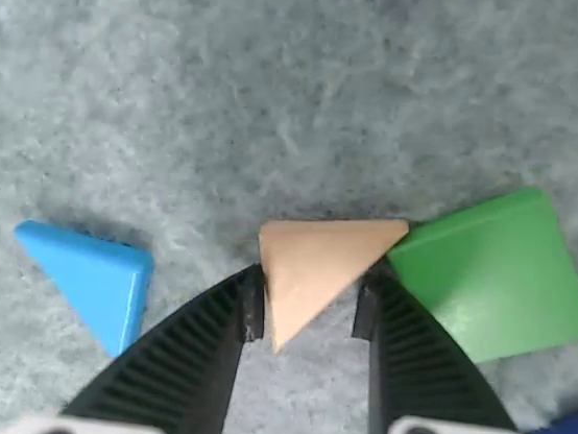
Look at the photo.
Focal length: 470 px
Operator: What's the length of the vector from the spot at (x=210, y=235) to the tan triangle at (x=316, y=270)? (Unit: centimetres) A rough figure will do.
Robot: That's roughly 3 centimetres.
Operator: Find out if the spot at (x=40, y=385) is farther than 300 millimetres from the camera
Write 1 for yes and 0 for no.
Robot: 0
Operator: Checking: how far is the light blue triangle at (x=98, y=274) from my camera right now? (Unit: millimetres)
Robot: The depth is 123 millimetres.
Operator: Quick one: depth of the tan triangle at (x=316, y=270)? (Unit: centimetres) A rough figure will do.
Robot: I'd estimate 11 centimetres.
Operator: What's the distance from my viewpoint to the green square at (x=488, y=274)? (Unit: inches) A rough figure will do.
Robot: 4 inches.
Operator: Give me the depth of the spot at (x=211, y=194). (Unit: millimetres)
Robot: It's 120 millimetres away.
